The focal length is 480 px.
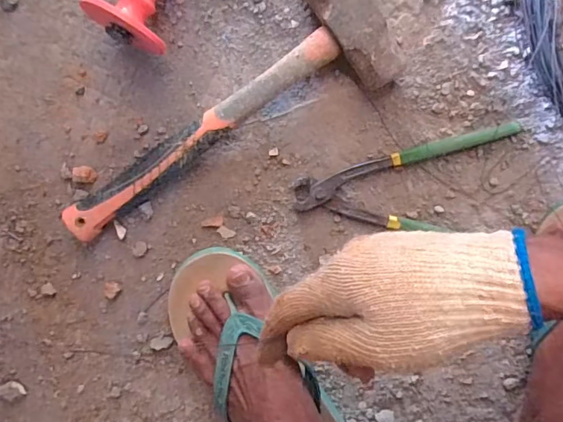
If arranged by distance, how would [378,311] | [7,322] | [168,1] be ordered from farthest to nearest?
[7,322] → [168,1] → [378,311]

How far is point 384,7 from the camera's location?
432 mm

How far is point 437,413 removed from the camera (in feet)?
1.727

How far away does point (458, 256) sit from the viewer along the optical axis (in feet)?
0.874

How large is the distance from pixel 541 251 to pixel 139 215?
1.163ft

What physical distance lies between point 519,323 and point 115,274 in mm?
380

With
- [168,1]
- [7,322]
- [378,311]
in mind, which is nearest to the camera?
[378,311]

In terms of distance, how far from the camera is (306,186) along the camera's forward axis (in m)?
0.464

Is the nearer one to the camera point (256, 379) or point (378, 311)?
point (378, 311)

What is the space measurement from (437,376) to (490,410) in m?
0.068

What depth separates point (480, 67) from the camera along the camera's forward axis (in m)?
0.441

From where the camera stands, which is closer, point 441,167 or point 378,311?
point 378,311

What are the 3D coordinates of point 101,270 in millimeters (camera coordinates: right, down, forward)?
(-184, 59, 493)

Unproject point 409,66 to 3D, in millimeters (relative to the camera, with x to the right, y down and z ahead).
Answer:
(121, -137, 444)

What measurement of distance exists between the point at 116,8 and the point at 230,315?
0.292 m

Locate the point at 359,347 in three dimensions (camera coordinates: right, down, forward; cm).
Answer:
(4.4, 7.8, 28.2)

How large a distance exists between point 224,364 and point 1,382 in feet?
0.795

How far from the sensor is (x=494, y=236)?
27.6 cm

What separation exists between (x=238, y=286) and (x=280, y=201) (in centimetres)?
9.1

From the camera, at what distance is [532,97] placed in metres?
0.446

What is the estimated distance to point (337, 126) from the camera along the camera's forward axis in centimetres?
46.1

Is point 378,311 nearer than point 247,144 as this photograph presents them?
Yes

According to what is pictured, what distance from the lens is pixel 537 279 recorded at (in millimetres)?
248
